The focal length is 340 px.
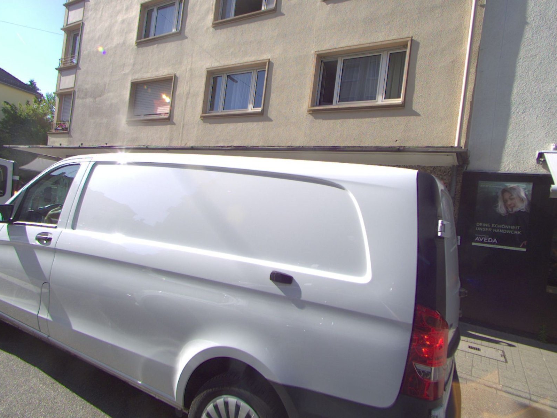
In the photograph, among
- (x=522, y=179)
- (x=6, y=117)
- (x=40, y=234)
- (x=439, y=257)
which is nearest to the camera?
(x=439, y=257)

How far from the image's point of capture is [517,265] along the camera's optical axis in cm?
619

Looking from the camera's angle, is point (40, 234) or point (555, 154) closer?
point (40, 234)

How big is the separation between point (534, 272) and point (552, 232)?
0.74m

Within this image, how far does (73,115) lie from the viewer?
1435 centimetres

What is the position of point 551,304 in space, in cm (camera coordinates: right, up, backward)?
(470, -159, -591)

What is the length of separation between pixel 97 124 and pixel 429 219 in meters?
14.6

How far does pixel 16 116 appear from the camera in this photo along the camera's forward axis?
3699cm

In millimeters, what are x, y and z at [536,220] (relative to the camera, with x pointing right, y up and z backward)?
(4568, -201, -6107)

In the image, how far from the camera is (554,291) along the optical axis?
630 centimetres

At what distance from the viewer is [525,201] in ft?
20.5

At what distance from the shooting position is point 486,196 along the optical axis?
21.5ft

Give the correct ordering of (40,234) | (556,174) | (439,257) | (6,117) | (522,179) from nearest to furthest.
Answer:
1. (439,257)
2. (40,234)
3. (556,174)
4. (522,179)
5. (6,117)

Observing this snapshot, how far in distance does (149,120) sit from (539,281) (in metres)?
11.5

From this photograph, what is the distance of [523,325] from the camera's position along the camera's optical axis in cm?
603

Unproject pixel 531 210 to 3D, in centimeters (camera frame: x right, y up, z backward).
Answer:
(449, -3, -614)

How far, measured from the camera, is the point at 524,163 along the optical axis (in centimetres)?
633

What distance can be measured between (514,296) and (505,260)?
0.65 m

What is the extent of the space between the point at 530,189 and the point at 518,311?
213cm

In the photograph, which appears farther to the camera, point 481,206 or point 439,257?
point 481,206

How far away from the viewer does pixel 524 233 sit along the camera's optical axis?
6185 mm

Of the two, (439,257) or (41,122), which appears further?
(41,122)

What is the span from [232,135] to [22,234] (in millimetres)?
7288
